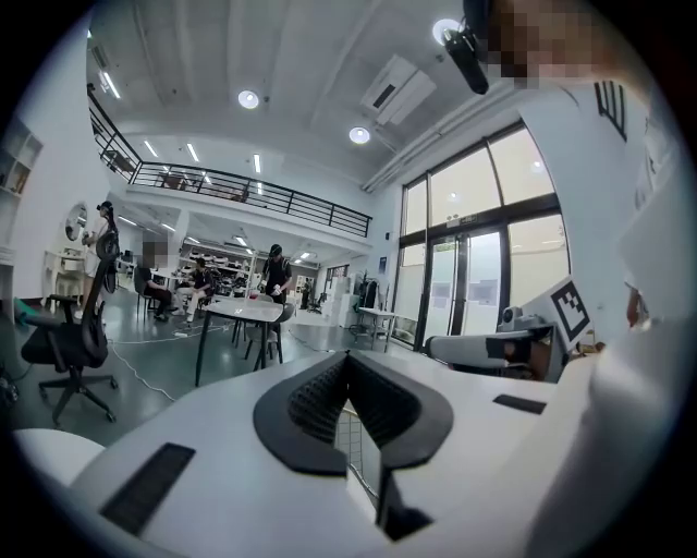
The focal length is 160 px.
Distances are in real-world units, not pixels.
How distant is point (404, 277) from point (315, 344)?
8.146 feet

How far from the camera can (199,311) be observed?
9.009 feet

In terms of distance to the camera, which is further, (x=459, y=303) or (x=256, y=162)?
(x=256, y=162)

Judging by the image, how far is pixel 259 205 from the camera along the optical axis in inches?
150.88

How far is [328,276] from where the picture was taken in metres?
6.556

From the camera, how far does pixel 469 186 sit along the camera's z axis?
2435mm

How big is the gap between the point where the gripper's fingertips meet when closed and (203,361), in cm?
209.5

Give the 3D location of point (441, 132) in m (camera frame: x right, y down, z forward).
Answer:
(1.987, -2.876, 2.444)

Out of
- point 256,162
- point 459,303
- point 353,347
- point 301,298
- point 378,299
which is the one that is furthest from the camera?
point 301,298

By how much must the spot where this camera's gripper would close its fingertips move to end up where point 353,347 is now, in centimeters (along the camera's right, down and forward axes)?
(14.8, 131.4, 270.8)

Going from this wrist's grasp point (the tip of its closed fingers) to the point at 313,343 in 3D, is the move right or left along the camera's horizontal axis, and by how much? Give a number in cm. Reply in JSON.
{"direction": "left", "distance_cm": 55.6}

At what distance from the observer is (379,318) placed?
9.297 ft

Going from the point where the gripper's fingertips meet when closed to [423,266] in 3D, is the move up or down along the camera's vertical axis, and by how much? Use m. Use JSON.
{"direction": "up", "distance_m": 0.177}

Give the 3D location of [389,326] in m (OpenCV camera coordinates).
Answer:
(0.864, 1.055, 3.026)

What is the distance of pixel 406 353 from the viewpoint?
2729 millimetres

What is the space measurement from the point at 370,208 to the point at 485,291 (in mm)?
4003

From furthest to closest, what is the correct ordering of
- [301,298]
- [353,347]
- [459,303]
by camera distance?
[301,298] > [353,347] > [459,303]

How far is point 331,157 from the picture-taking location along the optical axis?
4.168 m

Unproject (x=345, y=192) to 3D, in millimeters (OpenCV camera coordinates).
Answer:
(29, -2449, 4713)

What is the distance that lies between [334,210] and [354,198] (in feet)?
2.947

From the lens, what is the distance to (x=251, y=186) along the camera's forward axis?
350.2 cm

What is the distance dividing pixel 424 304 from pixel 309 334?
2384mm

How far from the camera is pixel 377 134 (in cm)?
324.4

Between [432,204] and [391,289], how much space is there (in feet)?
7.168

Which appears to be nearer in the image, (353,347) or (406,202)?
(353,347)

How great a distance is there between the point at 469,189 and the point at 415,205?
1455mm

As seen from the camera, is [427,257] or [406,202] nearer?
[427,257]
